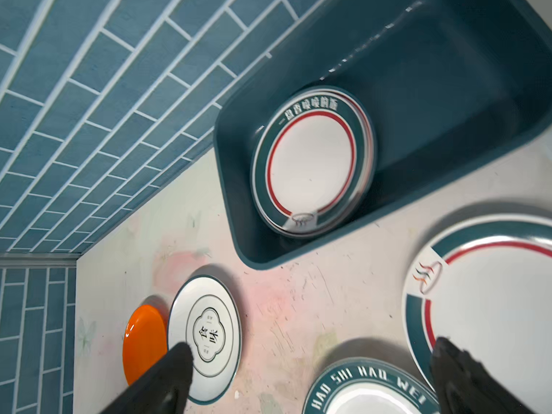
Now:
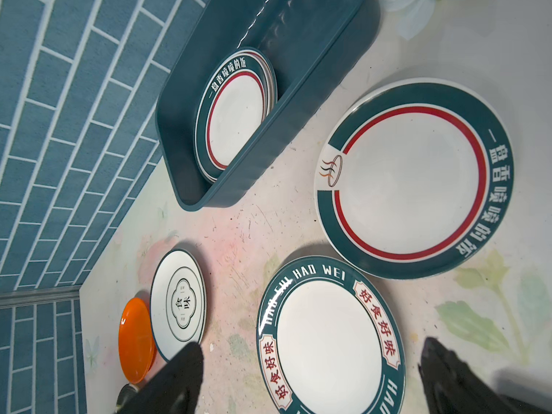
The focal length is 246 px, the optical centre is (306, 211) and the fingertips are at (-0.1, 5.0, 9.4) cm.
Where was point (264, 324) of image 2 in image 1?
[311, 407]
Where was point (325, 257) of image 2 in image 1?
[404, 372]
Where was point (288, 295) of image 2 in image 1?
[345, 387]
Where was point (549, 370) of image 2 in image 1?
out of view
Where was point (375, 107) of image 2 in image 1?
[499, 230]
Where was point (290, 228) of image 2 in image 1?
[357, 310]
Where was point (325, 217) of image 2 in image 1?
[411, 326]
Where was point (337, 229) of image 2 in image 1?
[424, 346]
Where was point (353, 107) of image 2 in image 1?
[472, 220]
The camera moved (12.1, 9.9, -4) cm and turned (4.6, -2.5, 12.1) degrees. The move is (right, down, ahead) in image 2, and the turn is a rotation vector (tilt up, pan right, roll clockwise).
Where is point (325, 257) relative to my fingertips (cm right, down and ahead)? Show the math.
In image 1: (404, 372)
Lens distortion: small
With the camera's turn undone = (404, 372) rotated by (-4.6, 2.5, -12.1) degrees = (459, 378)
Disparity in x = 459 - 325 = 134 px
Pixels from centre = 459 - 306 = 153 px
Depth = (focal length * move right - pixels from centre * move ahead) / disparity = (246 * 12.1 - 153 * (-4)) / 134 = (2976.6 - (-612)) / 134 = 3588.6 / 134 = 26.8 cm
Right of the camera ~ 2.0 cm
Down from the camera ~ 4.6 cm
Offset = (right, down, depth) - fingertips = (2.0, 4.6, 26.8) - (-0.1, 5.0, 9.4) = (2.1, -0.4, 17.4) cm
Between the fingers? no
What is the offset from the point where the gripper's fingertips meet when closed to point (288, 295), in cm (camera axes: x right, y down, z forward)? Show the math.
In image 1: (345, 387)
Lens distortion: small
With the camera's turn undone = (345, 387) rotated by (-4.6, 2.5, -12.1) degrees = (400, 406)
Disparity in x = 400 - 288 = 112 px
Pixels from centre = 400 - 306 = 94 px
Depth = (focal length * move right - pixels from centre * move ahead) / disparity = (246 * 12.1 - 94 * (-4)) / 112 = (2976.6 - (-376)) / 112 = 3352.6 / 112 = 29.9 cm
Right of the camera ~ -2.2 cm
Down from the camera ~ 9.5 cm
Offset = (right, down, depth) - fingertips = (-2.2, 9.5, 29.9) - (-0.1, 5.0, 9.4) = (-2.1, 4.5, 20.5) cm
Between the fingers? no
